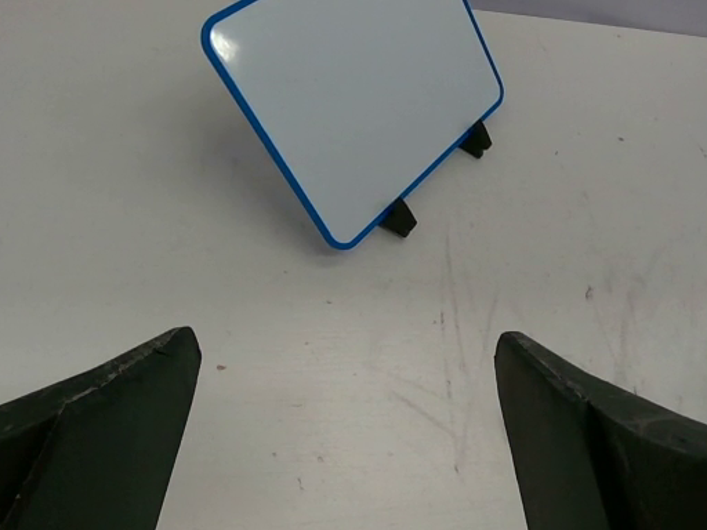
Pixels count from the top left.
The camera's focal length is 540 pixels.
Measured from the camera, point 4,516 is 7.2 centimetres away.
The camera is separated from point 182,37 by 61.0 centimetres.
How much farther point 362,300 is than point 645,420 from the camera: 39.8 centimetres.
Between point 646,79 and point 698,454, the one that comes first in depth is point 698,454.
